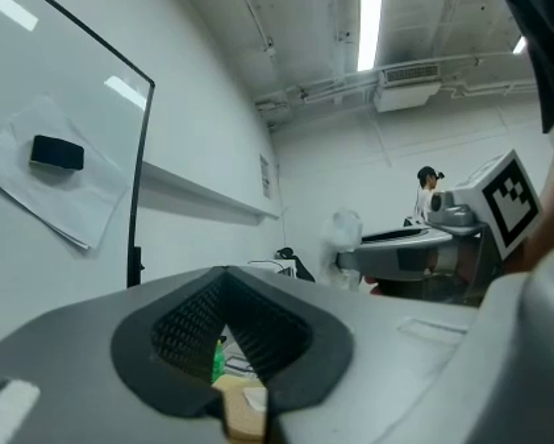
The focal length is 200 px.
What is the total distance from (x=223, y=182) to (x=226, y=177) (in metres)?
0.090

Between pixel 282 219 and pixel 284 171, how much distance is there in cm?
85.7

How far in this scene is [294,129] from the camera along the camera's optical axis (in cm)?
356.8

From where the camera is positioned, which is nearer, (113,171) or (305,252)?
(113,171)

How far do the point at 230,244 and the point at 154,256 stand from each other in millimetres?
917

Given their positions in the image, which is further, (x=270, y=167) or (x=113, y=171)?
(x=270, y=167)

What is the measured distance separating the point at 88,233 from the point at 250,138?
88.78 inches

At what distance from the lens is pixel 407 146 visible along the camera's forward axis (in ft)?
10.161

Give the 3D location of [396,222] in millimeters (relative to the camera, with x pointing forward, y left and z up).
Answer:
(3079, -1891, -63)

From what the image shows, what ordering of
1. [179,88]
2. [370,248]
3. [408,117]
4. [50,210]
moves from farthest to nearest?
1. [408,117]
2. [179,88]
3. [50,210]
4. [370,248]

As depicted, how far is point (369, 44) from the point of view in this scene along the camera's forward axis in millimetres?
1620

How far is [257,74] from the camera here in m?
2.182

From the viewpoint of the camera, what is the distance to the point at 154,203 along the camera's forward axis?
948mm

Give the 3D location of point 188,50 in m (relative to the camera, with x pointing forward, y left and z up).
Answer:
(1.032, 0.620, 1.281)

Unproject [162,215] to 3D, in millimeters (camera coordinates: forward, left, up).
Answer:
(1008, 641, 15)

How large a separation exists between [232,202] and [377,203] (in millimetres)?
2468

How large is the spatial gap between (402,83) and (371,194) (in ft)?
5.872

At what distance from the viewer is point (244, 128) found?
2101 millimetres

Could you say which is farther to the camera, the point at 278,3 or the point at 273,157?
the point at 273,157

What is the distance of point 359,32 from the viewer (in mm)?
1466

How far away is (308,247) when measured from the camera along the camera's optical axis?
3.366 m

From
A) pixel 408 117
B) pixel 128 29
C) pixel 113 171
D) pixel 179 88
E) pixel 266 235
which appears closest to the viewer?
pixel 113 171

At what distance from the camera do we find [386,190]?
3144 mm
